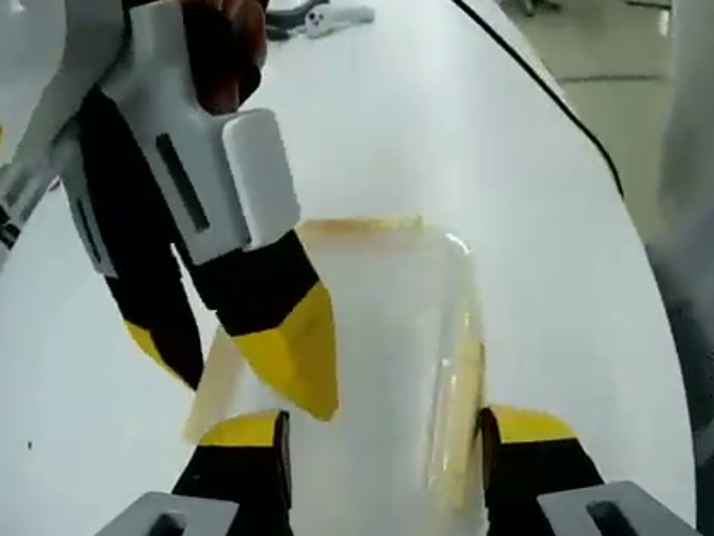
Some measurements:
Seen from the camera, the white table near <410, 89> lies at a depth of 36.9 cm.
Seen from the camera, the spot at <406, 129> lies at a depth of 32.7 cm.
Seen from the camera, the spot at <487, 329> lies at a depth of 20.1 cm.
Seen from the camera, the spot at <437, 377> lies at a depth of 19.5 cm.
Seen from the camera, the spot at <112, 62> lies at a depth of 6.3 cm.
